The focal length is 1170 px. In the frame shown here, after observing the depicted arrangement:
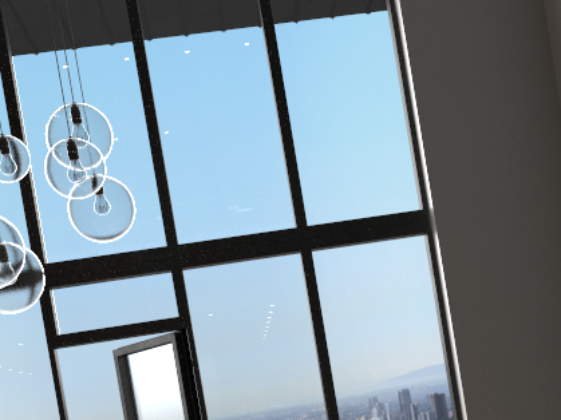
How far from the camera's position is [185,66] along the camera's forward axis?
817cm

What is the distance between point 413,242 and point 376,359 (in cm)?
83

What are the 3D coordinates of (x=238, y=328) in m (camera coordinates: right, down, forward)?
(-0.28, 0.79, 7.86)

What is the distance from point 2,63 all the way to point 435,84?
110 inches

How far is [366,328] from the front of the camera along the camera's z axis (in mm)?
7889

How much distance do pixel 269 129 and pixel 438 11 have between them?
1.35 meters

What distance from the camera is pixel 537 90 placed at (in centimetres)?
794

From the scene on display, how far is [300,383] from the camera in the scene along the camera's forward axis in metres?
7.81

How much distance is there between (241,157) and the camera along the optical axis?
26.5ft

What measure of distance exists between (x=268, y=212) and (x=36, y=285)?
4.06 m

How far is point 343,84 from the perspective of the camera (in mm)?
8181

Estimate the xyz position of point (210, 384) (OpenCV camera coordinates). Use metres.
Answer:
(-0.47, 1.15, 7.79)

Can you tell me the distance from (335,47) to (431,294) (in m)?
1.78

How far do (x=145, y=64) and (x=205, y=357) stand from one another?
1.93 meters

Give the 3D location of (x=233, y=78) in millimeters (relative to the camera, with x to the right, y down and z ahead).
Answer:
(-298, -849, 8162)

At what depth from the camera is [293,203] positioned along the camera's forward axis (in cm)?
792

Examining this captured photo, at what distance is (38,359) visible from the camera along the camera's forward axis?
778 cm

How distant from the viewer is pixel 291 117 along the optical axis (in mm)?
8125
